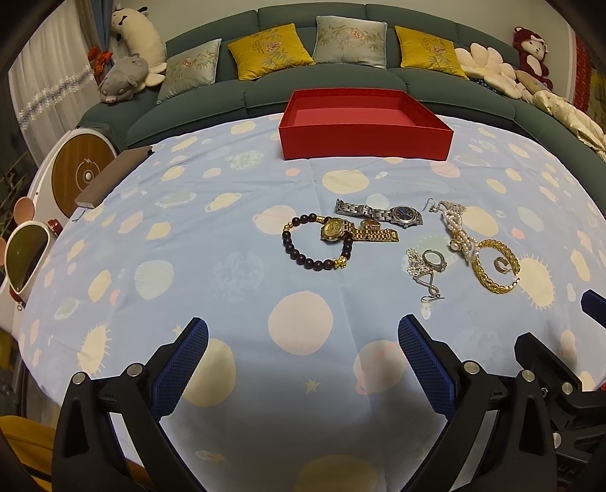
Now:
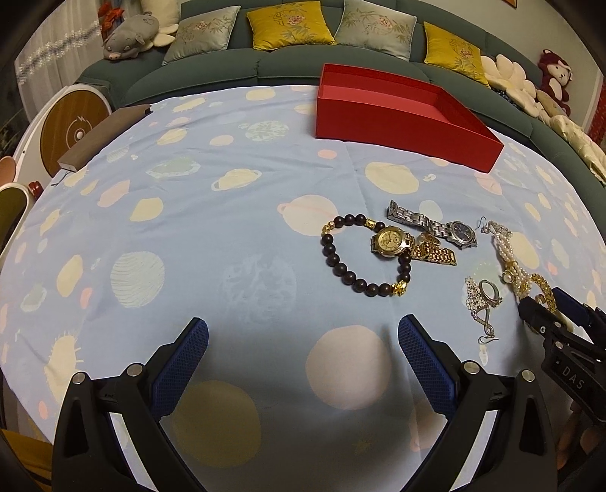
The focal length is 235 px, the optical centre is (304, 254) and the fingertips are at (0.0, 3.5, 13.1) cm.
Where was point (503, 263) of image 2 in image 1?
[451, 235]
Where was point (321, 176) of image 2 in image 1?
[286, 190]
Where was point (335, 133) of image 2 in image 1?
[299, 153]
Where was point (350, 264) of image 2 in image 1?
[303, 250]
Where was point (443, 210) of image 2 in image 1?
[390, 199]
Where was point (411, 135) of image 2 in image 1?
[366, 142]
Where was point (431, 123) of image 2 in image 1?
[384, 128]
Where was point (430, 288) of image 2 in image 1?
[372, 261]
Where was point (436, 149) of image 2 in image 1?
[391, 149]
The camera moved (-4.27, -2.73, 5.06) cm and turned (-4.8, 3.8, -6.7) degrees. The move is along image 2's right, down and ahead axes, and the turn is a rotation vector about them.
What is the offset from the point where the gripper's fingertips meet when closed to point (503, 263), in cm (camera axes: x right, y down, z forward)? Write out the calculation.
Match in image 1: (451, 235)
Lens distortion: too large to triangulate
Depth by eye ≈ 15.2 cm
Right of the camera ≈ 17.5 cm
Down from the camera ≈ 0.8 cm
From the fingertips = (right, down, depth) − fingertips = (17.5, 0.8, 15.2) − (0.0, 3.5, 13.1) = (17.5, -2.7, 2.1) cm
Would the fingertips close on that exact spot? no
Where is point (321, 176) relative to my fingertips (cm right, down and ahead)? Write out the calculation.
Match in image 1: (286, 190)
Lens distortion: small
Without the rotation = (286, 190) rotated by (4.8, -3.8, 6.7) degrees = (279, 165)
Parallax in x = 279 − 321 = -42 px
Pixels from centre = 279 − 304 = -25 px
Depth = (focal length × move right − pixels from centre × move ahead) / parallax = (235 × (-4.27) − (-25) × 5.06) / (-42) = (-1003.45 − (-126.5)) / (-42) = -876.95 / (-42) = 20.9 cm
Right of the camera ≈ 1.6 cm
Down from the camera ≈ -7.1 cm
From the fingertips = (right, down, depth) − fingertips = (1.6, -7.1, 20.9) − (0.0, 3.5, 13.1) = (1.6, -10.6, 7.8) cm
Would the fingertips close on that exact spot? no
